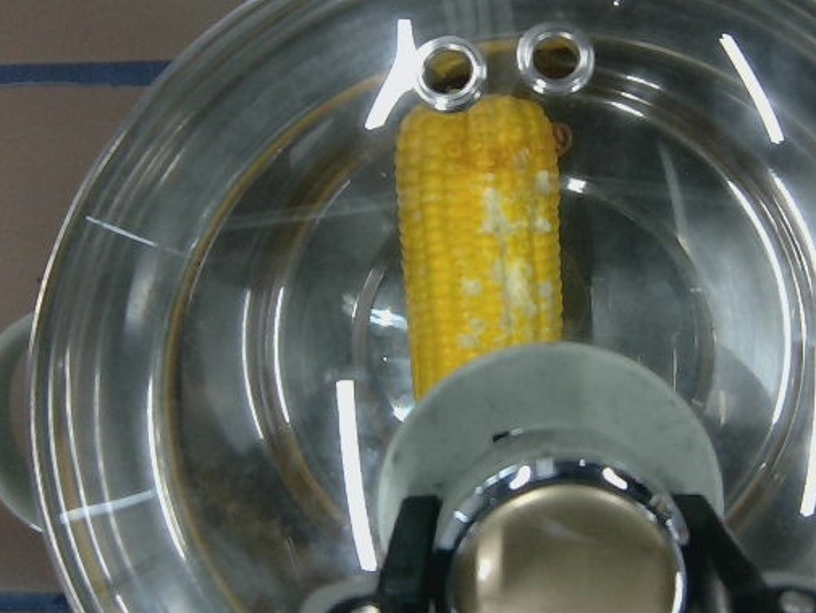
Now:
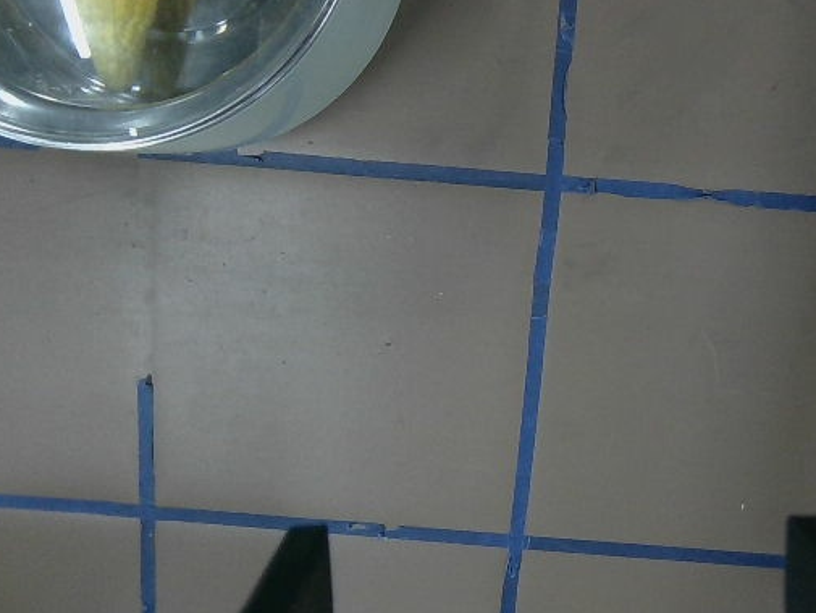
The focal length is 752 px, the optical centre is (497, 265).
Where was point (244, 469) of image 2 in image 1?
out of view
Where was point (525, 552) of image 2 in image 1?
out of view
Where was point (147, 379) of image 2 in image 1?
out of view
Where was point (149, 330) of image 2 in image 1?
out of view
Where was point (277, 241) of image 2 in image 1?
out of view
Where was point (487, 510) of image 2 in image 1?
out of view
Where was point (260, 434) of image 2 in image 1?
out of view
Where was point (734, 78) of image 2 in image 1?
out of view
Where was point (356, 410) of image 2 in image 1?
out of view
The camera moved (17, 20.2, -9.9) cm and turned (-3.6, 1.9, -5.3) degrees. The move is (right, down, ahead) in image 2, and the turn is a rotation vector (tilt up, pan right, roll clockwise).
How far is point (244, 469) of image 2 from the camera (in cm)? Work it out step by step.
In image 1: out of view, so can't triangulate
Depth ≈ 50.4 cm
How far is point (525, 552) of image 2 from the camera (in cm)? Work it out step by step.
In image 1: out of view, so can't triangulate
Depth ≈ 51.5 cm
